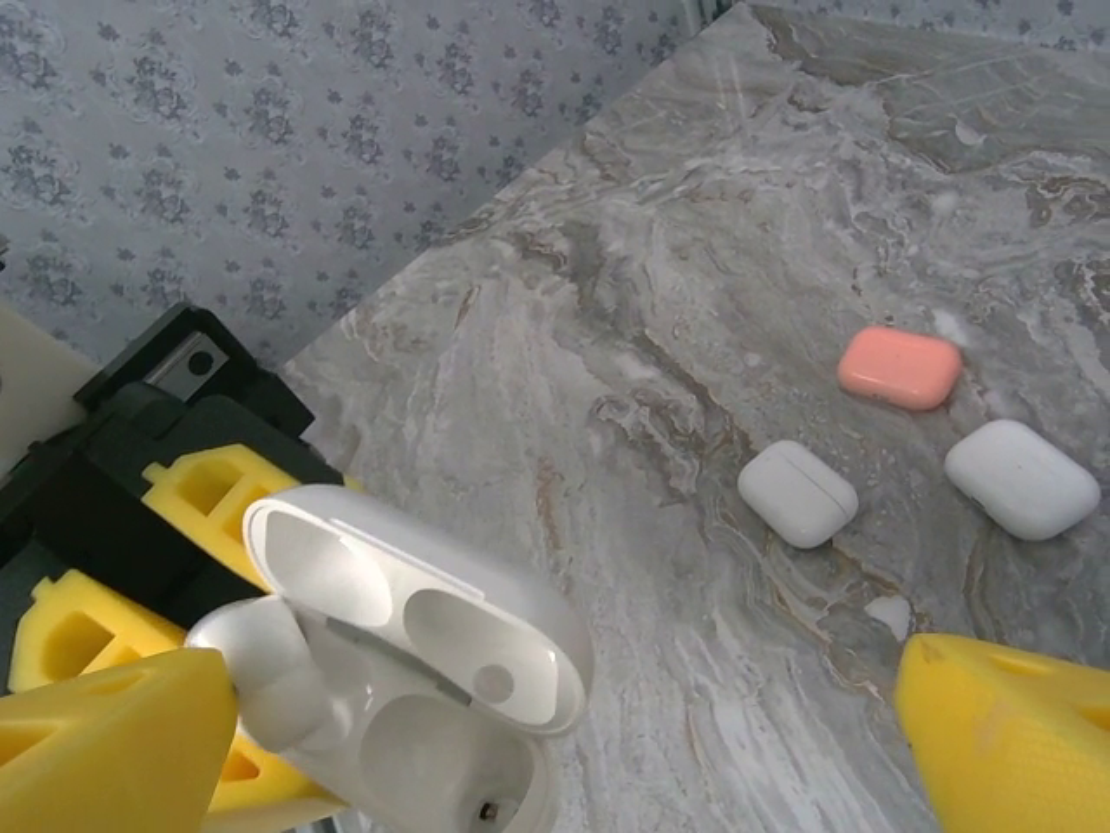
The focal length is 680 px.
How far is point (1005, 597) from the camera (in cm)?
30.7
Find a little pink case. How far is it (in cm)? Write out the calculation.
Pixel: (892, 365)
Opposite edges: (890, 402), (910, 333)
Apparent size = √((910 − 890)² + (402 − 333)²) = 72 px
True size ≈ 4.2 cm
Depth = focal length × true size ÷ apparent size = 680 × 4.2 ÷ 72 = 39.7 cm
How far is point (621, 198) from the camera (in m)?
0.594
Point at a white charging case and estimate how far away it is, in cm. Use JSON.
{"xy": [406, 667], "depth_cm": 10.2}
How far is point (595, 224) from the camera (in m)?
0.587
